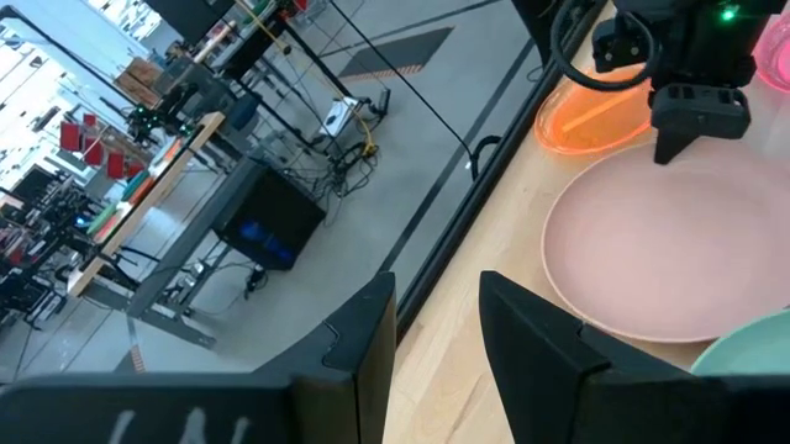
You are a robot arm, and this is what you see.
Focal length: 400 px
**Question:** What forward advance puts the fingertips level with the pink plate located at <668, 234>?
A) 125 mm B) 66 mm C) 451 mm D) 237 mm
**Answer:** D

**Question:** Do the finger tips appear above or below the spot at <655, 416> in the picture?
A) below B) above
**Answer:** B

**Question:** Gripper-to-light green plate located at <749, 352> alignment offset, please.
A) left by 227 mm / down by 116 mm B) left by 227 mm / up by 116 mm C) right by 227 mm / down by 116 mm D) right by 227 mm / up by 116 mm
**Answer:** C

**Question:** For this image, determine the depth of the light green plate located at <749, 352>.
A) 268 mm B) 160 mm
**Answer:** A

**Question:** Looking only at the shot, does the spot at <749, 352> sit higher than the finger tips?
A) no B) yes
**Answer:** A

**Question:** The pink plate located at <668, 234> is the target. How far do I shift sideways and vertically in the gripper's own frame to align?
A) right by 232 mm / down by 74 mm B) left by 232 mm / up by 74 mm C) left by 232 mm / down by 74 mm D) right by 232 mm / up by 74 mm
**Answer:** A

